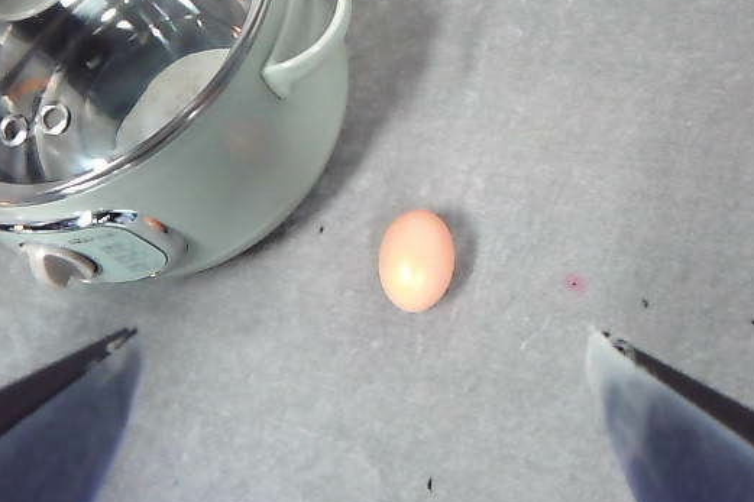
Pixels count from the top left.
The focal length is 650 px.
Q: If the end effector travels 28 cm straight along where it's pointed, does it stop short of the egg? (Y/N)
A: N
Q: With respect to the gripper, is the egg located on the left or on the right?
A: right
